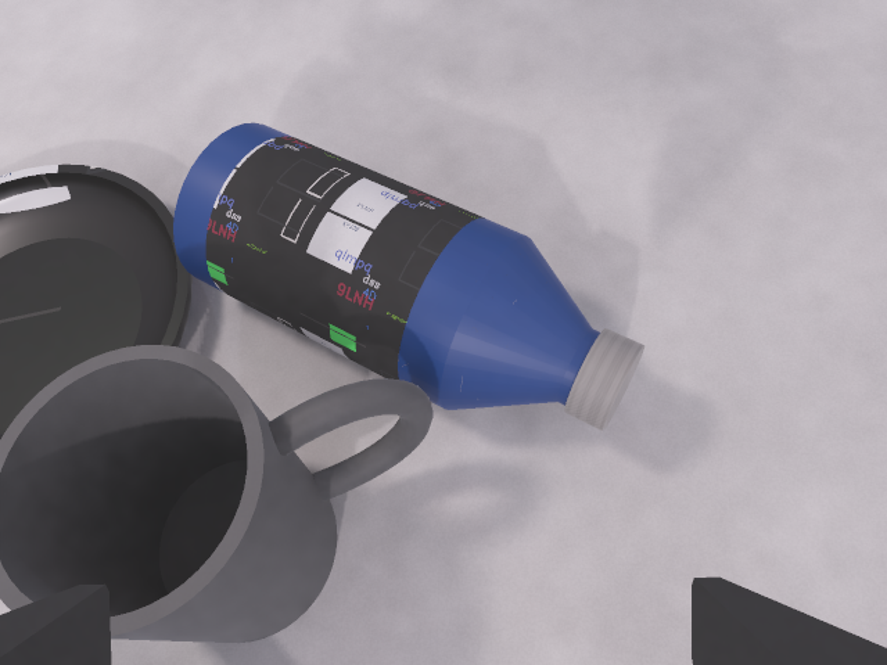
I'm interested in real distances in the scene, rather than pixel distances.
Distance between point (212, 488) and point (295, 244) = 3.6in
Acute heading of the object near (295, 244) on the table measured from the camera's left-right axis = 31 degrees
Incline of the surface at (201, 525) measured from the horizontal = 0 degrees
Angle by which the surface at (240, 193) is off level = 16 degrees
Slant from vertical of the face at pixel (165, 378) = 2 degrees
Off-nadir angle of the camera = 27 degrees
